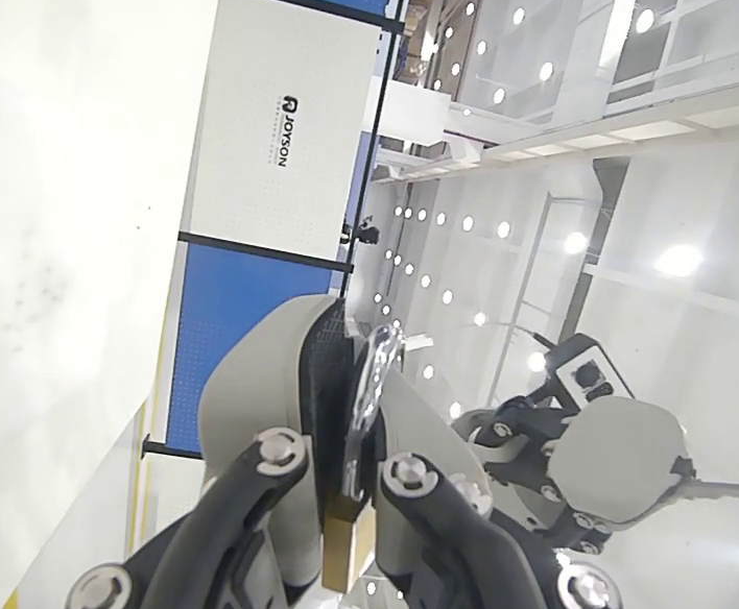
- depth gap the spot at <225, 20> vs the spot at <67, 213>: 2.56 meters
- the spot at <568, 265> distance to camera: 9.06 meters
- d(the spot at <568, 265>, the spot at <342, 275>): 6.90 meters
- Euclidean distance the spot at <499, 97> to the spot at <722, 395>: 6.78 meters
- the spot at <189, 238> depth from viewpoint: 3.14 meters
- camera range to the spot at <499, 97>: 10.24 meters
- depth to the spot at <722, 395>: 6.73 meters
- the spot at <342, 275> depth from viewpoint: 3.28 meters
